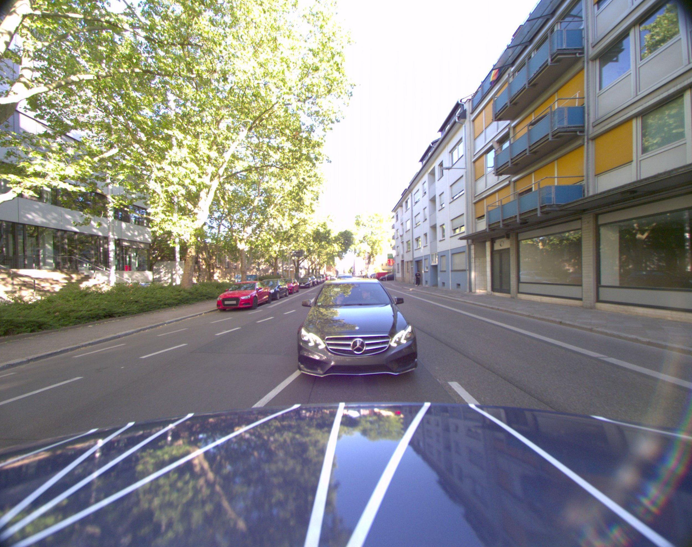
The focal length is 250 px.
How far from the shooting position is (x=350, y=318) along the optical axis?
4.25m

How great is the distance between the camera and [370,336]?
353cm

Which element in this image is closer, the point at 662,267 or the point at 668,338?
the point at 668,338

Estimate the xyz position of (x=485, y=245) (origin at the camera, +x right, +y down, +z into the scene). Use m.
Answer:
(9.27, -1.85, 16.95)

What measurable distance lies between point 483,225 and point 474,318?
30.4ft

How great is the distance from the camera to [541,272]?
42.3ft

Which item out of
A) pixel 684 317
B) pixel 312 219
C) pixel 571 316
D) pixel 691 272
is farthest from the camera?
pixel 312 219

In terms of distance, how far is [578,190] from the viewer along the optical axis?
9173 mm

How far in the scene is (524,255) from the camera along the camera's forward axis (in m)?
12.9

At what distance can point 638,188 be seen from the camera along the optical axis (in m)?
6.76

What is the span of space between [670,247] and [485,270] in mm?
8173

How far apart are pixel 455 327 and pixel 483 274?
1111 cm

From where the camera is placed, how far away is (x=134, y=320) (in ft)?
32.9

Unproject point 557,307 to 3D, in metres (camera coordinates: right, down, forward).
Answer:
(8.72, 1.39, 10.50)

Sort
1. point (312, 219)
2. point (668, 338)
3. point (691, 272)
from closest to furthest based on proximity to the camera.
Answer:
point (668, 338)
point (691, 272)
point (312, 219)

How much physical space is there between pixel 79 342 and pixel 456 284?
20846 millimetres

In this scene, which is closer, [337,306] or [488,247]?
[337,306]

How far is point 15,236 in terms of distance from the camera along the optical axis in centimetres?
1705

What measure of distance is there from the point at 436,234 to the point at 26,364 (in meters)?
27.1

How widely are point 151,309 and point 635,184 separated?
18.2 metres

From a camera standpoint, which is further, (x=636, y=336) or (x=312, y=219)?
(x=312, y=219)

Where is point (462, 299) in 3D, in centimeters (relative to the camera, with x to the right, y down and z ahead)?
(676, 155, 1477)

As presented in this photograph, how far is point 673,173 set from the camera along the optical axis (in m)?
6.90
